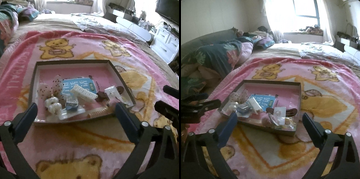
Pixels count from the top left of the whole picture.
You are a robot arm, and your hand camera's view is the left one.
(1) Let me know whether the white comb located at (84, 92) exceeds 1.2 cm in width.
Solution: Yes.
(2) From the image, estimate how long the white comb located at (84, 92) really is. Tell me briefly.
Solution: Around 6.8 cm long.
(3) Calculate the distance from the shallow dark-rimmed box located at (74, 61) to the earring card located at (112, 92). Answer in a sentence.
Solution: That's roughly 18.6 cm.
